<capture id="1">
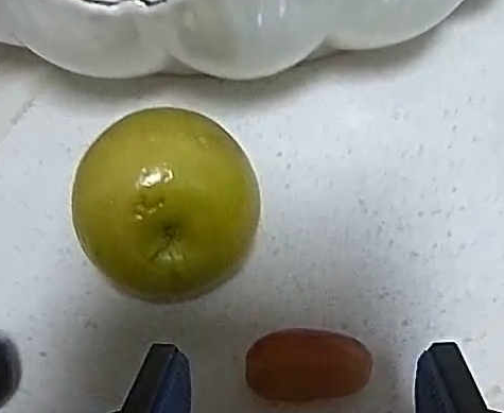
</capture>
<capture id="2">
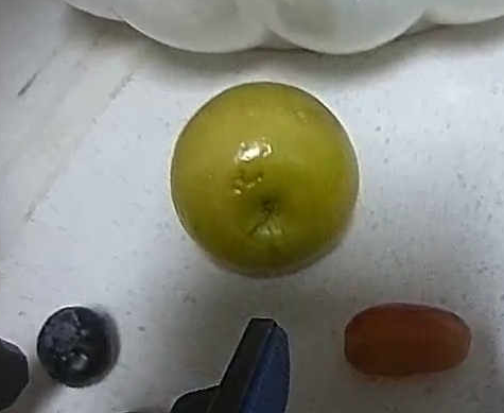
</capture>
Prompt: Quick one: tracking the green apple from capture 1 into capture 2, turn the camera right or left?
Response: Right.

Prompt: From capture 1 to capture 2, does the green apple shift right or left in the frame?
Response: Right.

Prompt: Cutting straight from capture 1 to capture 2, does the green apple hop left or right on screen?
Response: Right.

